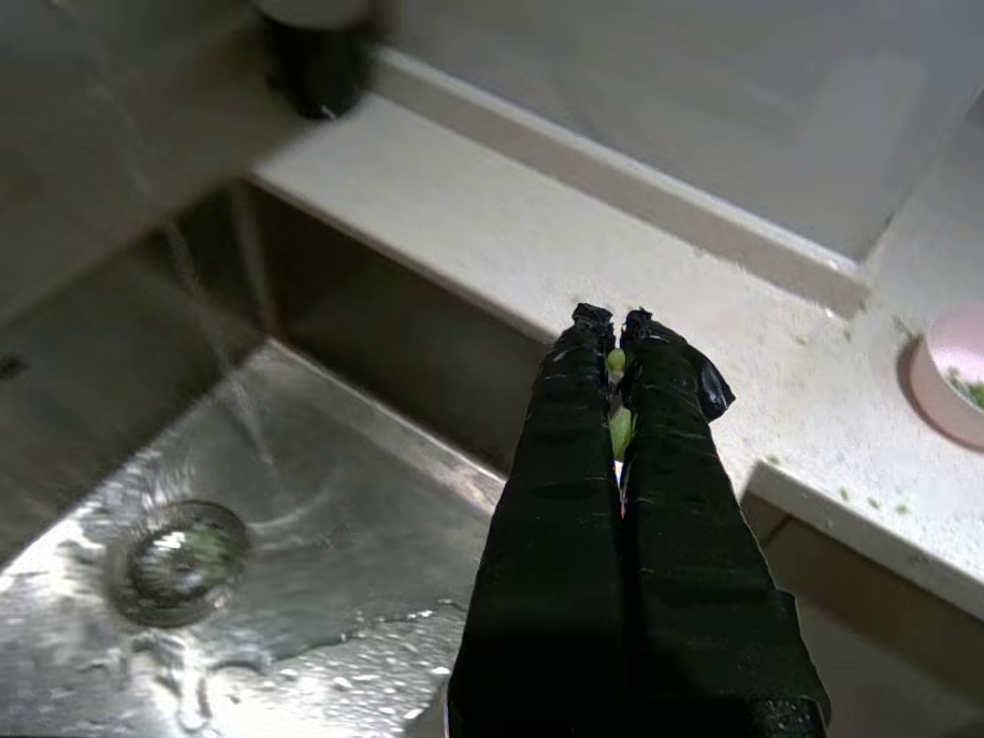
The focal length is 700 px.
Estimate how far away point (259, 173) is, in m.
0.594
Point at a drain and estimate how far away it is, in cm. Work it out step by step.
Position in the image: (174, 562)
Edge pixels: (107, 564), (243, 564)
Apparent size = 243 - 107 = 136 px
True size: about 11.0 cm
Distance = focal length * true size / apparent size = 700 * 11.0 / 136 = 56.6 cm
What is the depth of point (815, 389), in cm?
53.2
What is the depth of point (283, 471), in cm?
66.1
